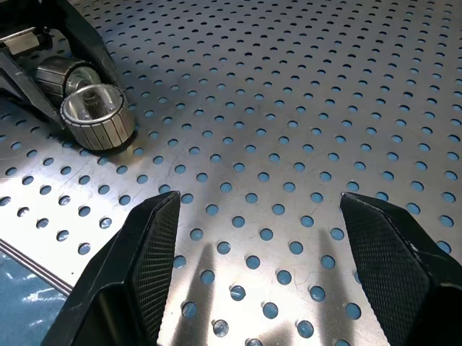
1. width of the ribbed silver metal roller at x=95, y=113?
1.5 inches
